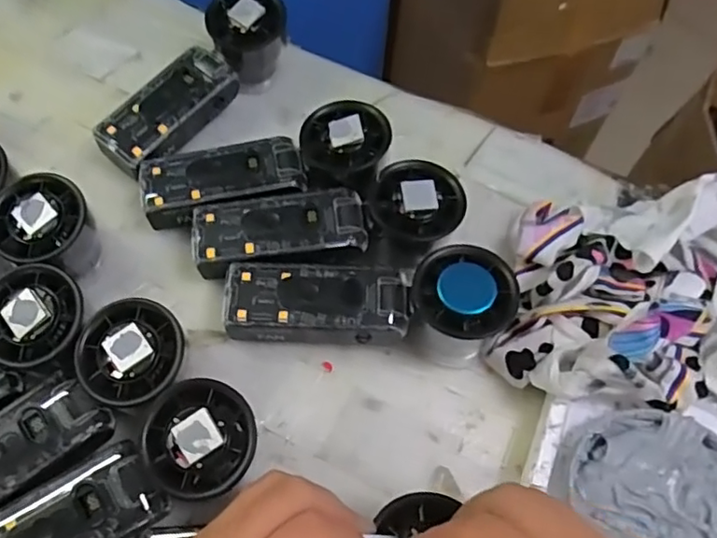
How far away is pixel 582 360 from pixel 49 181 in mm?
324

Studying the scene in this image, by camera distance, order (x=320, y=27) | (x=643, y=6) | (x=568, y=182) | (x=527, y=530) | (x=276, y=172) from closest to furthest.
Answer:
(x=527, y=530), (x=276, y=172), (x=568, y=182), (x=643, y=6), (x=320, y=27)

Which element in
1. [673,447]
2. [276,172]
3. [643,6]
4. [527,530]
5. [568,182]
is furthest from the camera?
[643,6]

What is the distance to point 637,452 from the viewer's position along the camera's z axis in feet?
1.109

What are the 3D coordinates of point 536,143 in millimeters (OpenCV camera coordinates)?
(134, -95, 480)

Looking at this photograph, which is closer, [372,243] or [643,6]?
[372,243]

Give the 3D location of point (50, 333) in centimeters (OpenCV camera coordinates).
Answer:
(-16.8, 3.5, 30.5)

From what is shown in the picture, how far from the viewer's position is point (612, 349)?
1.107 feet

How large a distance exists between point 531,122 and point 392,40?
305 millimetres

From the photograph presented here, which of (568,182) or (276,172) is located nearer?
(276,172)

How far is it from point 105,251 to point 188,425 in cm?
16.1

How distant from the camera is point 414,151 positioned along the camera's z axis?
18.17 inches

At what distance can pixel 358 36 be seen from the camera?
1196 mm

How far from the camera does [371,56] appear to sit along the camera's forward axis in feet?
4.010

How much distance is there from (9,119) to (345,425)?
0.340 meters

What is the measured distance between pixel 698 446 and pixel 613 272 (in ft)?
0.363

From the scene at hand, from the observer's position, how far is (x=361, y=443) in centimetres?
34.7

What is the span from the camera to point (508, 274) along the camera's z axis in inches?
13.91

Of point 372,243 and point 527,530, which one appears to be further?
point 372,243

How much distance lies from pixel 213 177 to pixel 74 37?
8.76 inches

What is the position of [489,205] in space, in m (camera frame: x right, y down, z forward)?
(0.092, -0.045, 0.440)

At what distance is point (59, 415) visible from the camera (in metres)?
0.303

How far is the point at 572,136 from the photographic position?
116.0 cm
